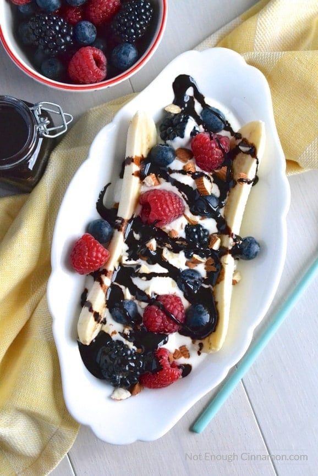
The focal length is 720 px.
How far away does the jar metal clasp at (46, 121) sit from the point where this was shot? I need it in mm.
421
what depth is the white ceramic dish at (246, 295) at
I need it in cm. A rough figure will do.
44
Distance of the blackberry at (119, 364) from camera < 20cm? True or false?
false
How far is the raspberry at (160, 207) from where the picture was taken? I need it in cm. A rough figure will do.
42
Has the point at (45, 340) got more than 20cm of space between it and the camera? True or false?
true
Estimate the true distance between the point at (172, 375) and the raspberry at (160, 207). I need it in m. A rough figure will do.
0.10
